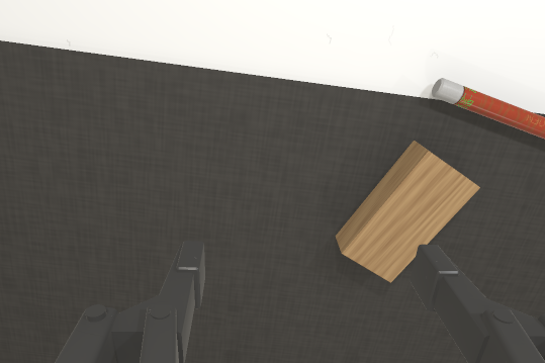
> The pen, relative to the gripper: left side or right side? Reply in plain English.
To center on the pen, the arm must translate right.
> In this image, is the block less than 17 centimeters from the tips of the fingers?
yep
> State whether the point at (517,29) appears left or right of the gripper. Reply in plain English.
To line up with the point at (517,29), the gripper must shift right.
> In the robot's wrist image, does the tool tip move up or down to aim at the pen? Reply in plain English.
From the wrist cam's viewpoint, getting the tool on the pen means going up.
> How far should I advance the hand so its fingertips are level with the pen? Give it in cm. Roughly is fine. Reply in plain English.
The approach depth from the fingertips to the pen is about 12 centimeters.
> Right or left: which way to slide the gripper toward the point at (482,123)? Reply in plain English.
Compared with the jaws, the point at (482,123) is off to the right.
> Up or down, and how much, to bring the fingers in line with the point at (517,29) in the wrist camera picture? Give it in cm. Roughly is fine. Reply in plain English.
Relative to where the jaws point in the wrist view, the point at (517,29) is 6 centimeters up.
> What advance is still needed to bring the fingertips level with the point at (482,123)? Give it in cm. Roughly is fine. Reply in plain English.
The point at (482,123) lies ahead of the gripper tips, along the gripper axis, by 13 centimeters.
